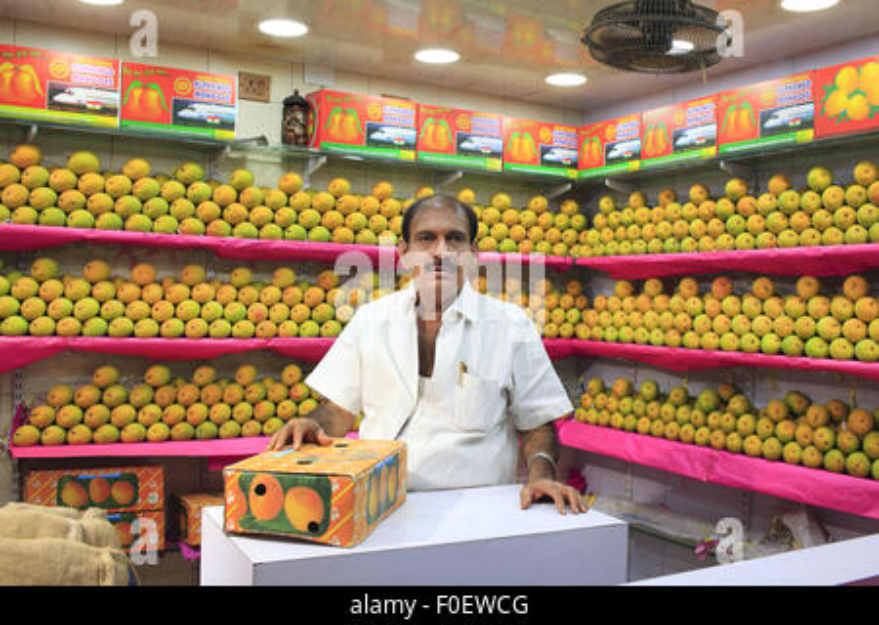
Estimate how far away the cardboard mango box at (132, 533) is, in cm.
402.3
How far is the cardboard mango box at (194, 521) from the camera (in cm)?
417.0
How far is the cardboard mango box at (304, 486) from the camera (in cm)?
114.0
